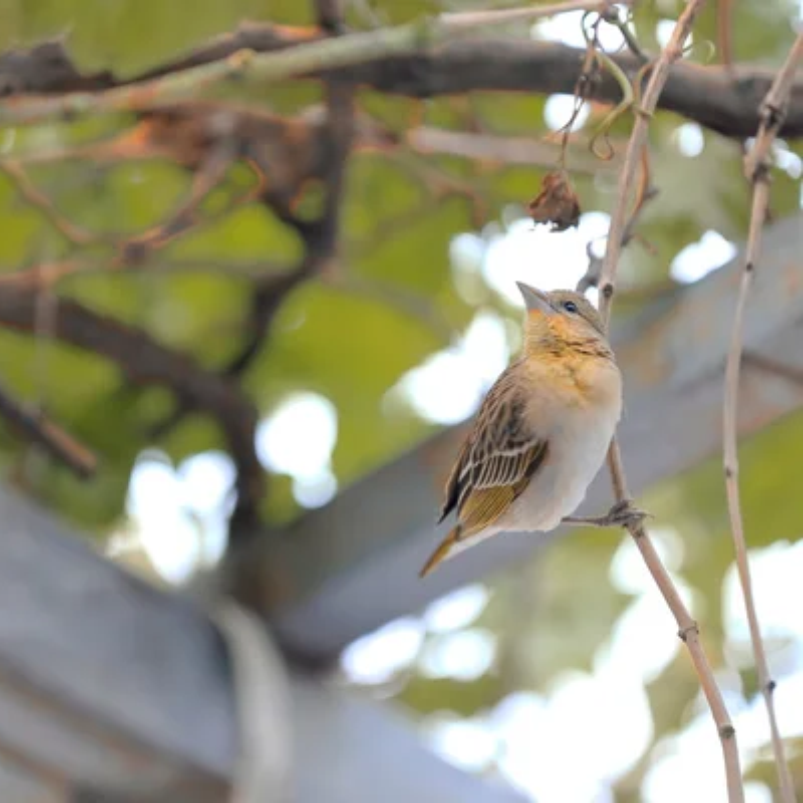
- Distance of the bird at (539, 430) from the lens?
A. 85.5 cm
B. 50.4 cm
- A.
